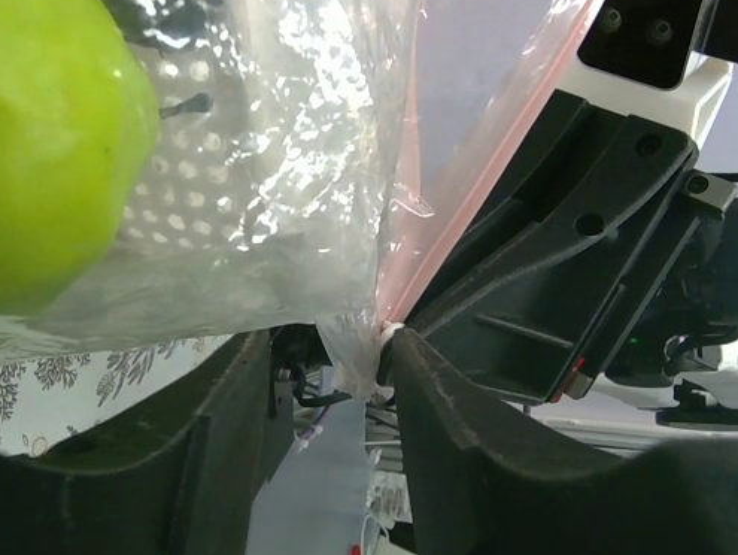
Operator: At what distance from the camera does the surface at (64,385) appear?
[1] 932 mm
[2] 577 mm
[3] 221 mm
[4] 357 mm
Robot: [3]
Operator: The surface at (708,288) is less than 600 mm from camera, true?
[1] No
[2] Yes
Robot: [2]
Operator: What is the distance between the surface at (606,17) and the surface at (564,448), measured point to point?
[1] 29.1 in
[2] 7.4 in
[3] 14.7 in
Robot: [2]
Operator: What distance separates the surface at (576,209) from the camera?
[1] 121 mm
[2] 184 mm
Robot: [2]
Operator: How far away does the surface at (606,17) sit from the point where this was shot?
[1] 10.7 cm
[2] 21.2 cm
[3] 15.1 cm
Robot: [2]
